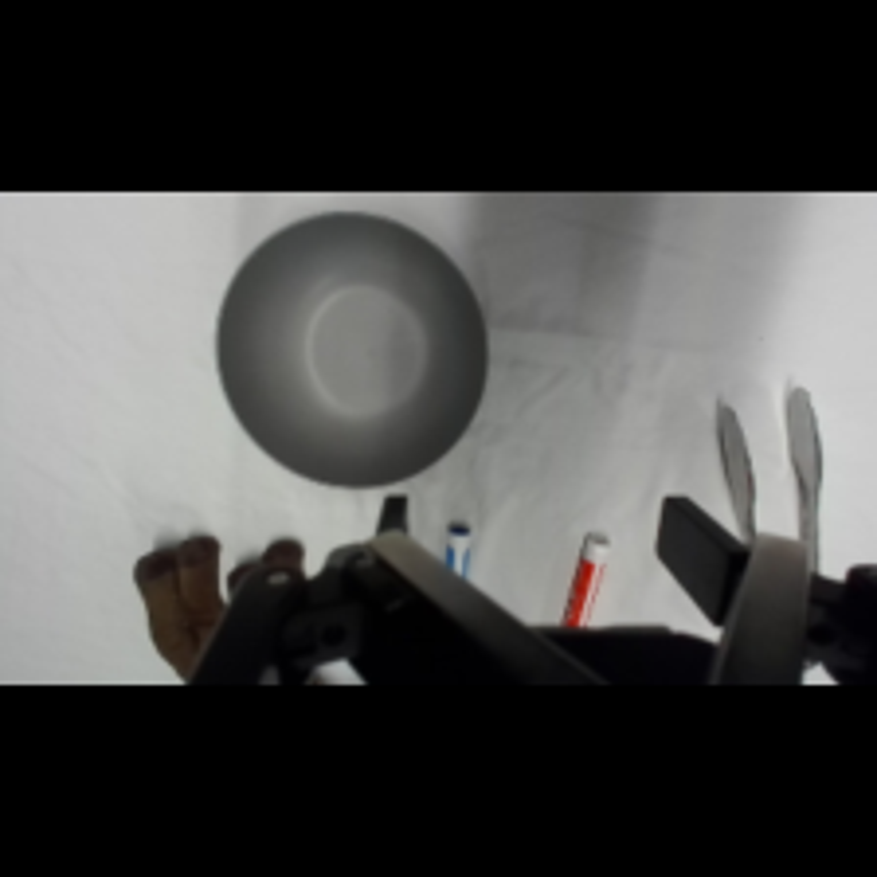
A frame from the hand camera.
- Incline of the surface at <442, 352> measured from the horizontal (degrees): 20
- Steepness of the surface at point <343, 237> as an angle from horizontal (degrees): 35
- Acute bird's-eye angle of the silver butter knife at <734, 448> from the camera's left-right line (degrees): 69
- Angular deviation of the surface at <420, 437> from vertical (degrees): 35
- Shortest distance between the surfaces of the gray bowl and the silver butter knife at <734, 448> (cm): 18.8
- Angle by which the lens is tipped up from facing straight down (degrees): 13
